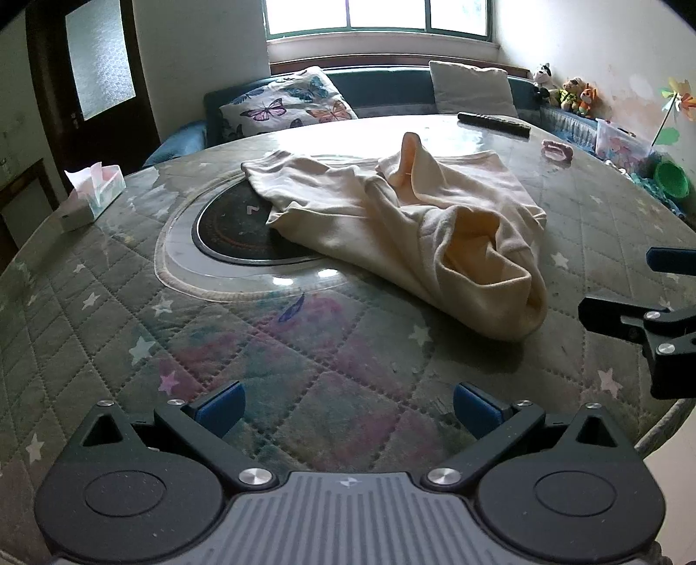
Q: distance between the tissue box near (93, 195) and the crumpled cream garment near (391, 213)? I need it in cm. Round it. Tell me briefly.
roughly 48 cm

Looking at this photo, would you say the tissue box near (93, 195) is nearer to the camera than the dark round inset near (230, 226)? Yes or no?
no

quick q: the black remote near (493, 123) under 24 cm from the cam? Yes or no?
no

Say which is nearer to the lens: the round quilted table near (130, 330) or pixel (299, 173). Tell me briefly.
The closer one is the round quilted table near (130, 330).

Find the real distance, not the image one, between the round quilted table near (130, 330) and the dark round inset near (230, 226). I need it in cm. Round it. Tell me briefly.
Approximately 16 cm.

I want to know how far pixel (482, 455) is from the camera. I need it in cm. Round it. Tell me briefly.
That's 7 cm.

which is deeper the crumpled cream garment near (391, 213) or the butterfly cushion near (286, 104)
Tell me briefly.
The butterfly cushion, I'd say.

